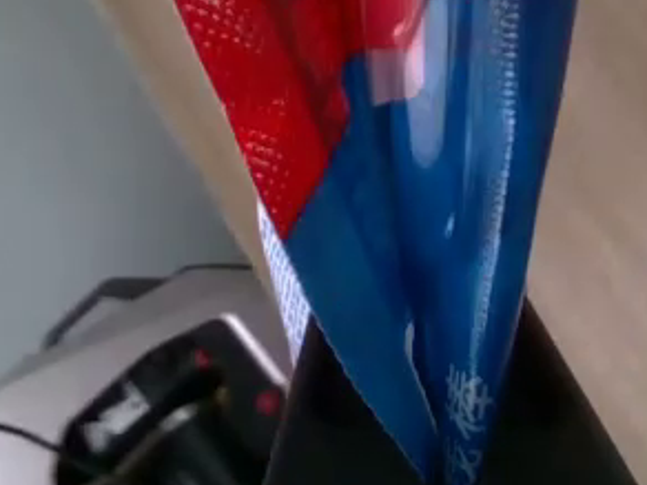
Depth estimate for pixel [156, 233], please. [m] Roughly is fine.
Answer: approximately 1.25 m
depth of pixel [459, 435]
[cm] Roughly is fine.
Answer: approximately 8 cm
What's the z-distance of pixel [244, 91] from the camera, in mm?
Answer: approximately 69 mm
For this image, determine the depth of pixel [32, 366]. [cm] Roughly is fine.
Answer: approximately 107 cm
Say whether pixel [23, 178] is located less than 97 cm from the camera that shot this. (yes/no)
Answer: no
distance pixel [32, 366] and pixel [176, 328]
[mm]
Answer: approximately 233 mm
